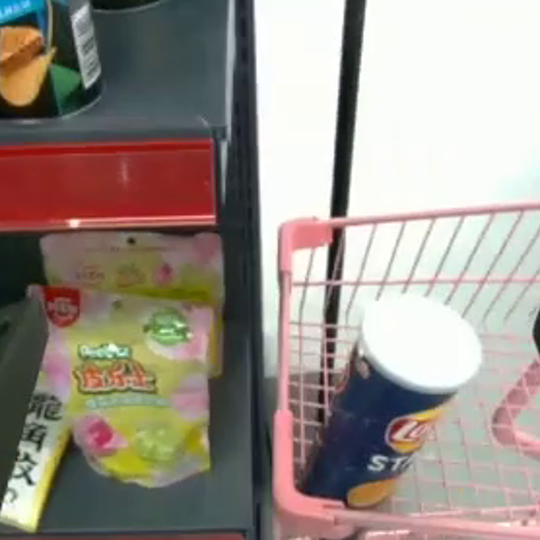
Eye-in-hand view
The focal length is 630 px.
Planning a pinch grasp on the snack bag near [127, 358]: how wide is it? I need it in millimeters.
about 149 mm
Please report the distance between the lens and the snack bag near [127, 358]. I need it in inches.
about 22.0 in
